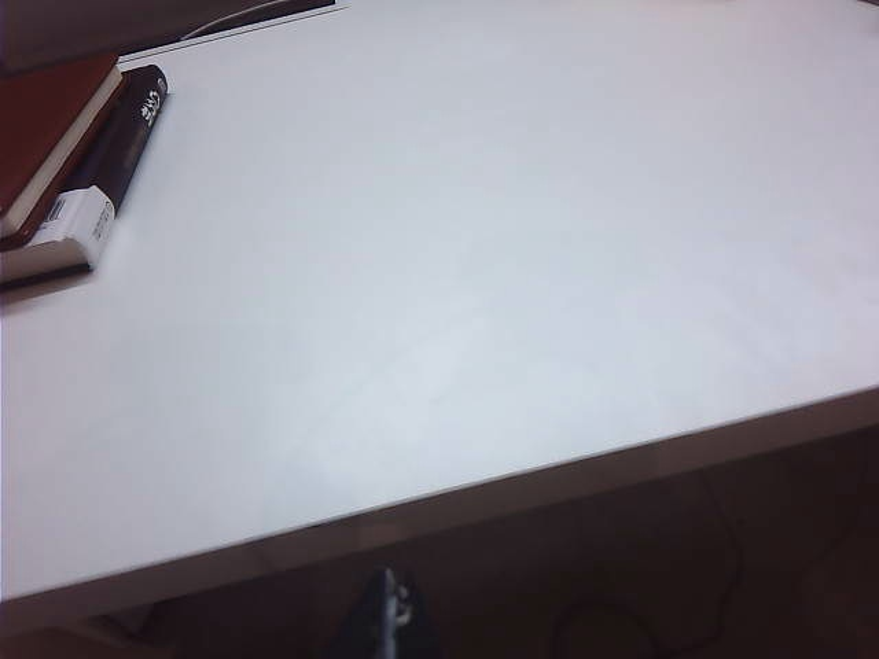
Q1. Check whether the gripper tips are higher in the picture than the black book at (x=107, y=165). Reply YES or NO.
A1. NO

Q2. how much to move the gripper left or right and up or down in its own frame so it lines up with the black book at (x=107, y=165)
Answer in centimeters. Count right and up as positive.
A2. (-22, -4)

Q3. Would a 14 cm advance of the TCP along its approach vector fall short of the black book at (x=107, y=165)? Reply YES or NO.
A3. YES

